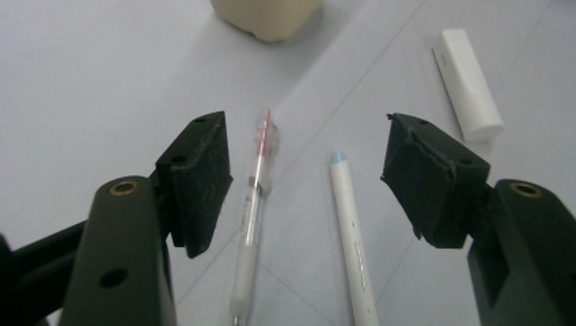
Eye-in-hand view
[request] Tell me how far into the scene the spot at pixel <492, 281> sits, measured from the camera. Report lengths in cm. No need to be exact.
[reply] Looks like 7 cm.
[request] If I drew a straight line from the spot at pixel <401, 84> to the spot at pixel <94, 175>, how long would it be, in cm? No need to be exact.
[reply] Approximately 23 cm.
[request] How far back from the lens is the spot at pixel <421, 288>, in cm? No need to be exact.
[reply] 18 cm or so.
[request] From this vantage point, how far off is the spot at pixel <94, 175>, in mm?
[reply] Approximately 200 mm.
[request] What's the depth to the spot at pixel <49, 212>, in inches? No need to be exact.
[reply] Estimated at 7 in.
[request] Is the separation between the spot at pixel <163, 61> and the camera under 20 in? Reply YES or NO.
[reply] YES.
